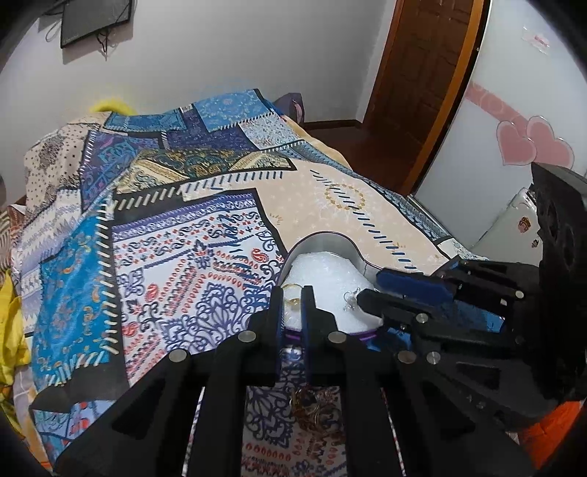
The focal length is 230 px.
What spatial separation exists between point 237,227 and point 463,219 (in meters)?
1.178

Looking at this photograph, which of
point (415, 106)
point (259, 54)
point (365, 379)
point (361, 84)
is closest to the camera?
point (365, 379)

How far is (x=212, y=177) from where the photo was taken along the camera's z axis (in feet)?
0.805

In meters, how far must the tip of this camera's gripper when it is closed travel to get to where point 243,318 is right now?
0.061

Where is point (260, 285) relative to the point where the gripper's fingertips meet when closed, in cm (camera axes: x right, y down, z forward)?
(-2.9, 0.7, 6.1)

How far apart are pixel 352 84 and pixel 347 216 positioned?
193.1 cm

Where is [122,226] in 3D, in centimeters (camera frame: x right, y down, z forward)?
(-17.4, -1.0, 18.1)

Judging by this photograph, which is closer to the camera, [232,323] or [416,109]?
[232,323]

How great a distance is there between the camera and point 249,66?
107.8cm

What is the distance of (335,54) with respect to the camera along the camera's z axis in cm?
129.0

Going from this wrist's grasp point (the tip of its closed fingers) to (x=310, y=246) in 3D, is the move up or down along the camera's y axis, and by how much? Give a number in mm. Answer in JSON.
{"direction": "up", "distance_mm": 26}

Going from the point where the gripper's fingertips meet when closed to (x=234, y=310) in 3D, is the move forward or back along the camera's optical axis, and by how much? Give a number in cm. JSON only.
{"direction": "forward", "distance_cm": 3.9}

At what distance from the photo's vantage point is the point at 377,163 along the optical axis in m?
1.630

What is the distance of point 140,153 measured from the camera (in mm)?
261

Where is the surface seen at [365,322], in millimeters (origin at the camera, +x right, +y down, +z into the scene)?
(51, 62, 148)

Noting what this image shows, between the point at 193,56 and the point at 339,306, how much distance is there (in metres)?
1.369

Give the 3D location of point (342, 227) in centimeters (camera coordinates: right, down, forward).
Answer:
(5.3, -1.0, 24.3)

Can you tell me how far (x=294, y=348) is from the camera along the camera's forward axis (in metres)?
0.154

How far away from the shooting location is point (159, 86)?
858 mm

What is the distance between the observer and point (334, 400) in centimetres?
12.9

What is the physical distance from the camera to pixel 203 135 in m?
0.510

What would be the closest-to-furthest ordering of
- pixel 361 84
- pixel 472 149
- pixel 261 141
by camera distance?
pixel 261 141, pixel 472 149, pixel 361 84

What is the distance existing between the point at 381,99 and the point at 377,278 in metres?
2.052

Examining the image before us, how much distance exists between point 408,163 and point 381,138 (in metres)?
0.363

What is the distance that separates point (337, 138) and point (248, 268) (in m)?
1.836

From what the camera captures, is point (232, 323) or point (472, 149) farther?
point (472, 149)

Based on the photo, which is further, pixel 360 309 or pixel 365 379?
pixel 360 309
